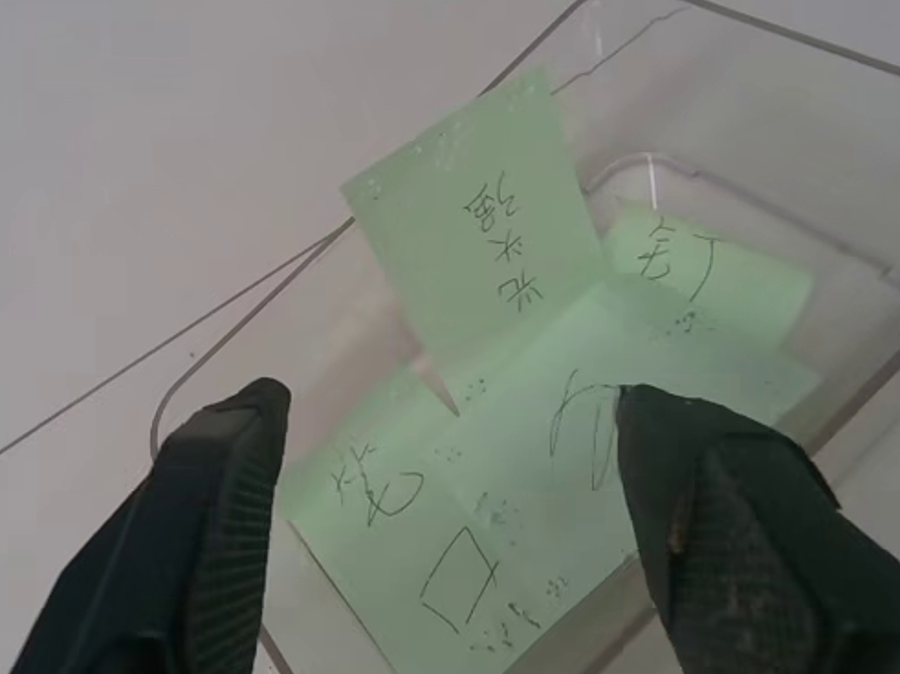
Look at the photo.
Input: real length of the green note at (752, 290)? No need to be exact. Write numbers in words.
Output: five centimetres
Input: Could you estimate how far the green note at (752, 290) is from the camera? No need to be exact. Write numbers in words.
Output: eighteen centimetres
